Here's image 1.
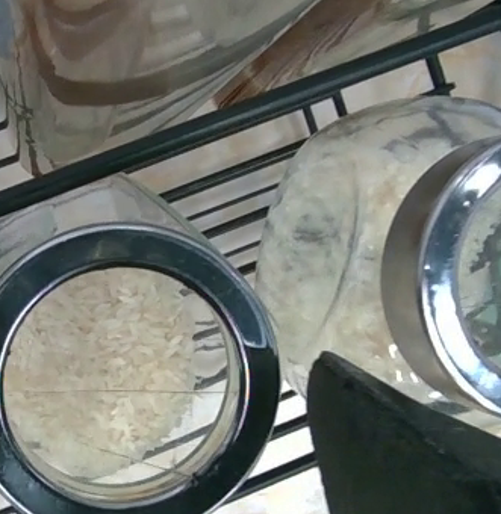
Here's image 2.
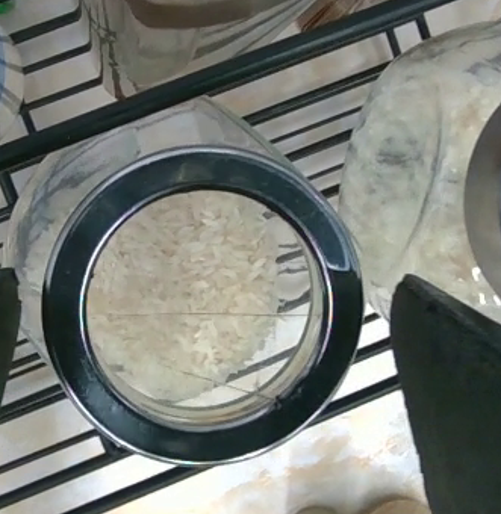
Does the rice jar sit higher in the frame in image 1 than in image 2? No.
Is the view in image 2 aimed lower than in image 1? Yes.
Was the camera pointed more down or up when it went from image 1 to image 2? Down.
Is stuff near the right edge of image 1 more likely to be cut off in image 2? Yes.
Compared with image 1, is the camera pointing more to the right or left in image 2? Left.
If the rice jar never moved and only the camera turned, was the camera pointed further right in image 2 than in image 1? No.
